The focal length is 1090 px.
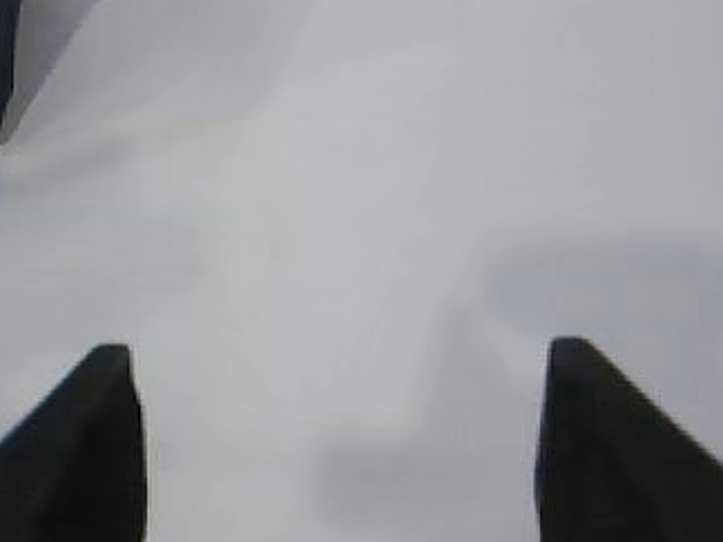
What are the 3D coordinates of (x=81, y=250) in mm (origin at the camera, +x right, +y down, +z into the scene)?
(-105, -8, 411)

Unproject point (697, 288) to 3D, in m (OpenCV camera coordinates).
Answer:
(0.133, 0.007, 0.439)

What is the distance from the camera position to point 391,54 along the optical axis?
1.583 ft

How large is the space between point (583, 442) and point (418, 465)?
0.289 meters

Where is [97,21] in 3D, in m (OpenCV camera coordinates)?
(-0.115, -0.109, 0.470)

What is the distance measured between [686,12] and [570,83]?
81mm

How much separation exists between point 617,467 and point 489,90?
400mm

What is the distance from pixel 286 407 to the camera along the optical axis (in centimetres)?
39.0

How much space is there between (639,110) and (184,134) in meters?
0.201

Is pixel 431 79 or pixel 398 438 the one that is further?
pixel 431 79

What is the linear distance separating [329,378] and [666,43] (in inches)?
9.40

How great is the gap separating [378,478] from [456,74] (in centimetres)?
19.1

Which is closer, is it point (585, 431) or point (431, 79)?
point (585, 431)

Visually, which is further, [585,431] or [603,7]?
[603,7]

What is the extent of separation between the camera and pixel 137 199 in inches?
16.76

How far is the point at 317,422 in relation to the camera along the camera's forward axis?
1.274 ft

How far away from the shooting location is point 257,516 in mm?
369

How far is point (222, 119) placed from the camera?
1.480 ft

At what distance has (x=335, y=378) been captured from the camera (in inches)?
15.66

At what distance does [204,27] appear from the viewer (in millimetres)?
476

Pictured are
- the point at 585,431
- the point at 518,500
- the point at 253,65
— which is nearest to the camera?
the point at 585,431

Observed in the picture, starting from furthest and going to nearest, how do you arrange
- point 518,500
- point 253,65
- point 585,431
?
1. point 253,65
2. point 518,500
3. point 585,431

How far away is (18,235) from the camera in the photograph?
1.347ft
